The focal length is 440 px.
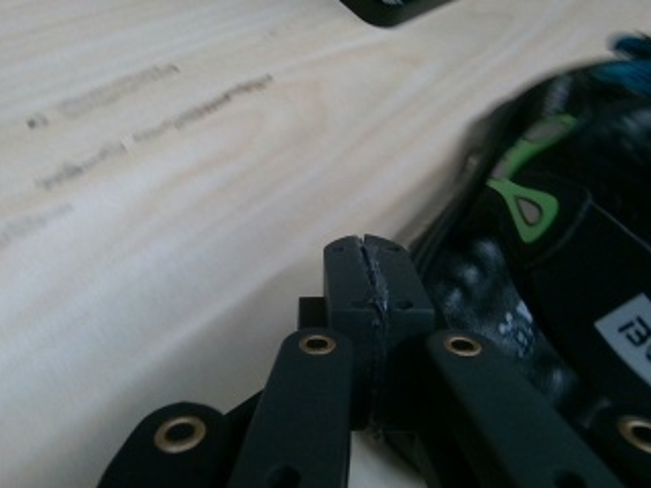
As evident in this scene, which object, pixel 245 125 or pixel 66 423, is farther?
pixel 245 125

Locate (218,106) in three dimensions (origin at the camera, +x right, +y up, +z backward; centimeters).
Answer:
(-4.1, 5.3, -17.1)

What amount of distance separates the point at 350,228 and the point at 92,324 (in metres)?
0.087

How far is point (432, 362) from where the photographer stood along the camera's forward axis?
0.069 m

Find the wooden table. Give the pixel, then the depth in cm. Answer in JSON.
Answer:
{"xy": [96, 204], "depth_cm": 14.2}

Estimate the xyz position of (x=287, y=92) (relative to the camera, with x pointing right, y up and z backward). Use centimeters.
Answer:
(-1.5, 6.2, -18.1)

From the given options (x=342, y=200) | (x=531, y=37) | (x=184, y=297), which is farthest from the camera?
(x=531, y=37)

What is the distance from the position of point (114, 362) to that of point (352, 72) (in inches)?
5.87

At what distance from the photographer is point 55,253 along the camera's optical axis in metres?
0.132

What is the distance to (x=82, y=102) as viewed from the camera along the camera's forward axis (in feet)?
0.521

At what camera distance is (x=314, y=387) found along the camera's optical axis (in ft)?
0.207

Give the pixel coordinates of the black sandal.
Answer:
(605, 306)

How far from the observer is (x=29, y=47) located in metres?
0.164

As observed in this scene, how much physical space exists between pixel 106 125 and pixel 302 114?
0.072 m

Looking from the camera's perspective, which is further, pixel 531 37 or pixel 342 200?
pixel 531 37

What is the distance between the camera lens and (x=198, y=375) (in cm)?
12.4

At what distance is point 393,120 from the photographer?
18.7cm

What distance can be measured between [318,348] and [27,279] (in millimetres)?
101

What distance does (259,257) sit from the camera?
0.145m
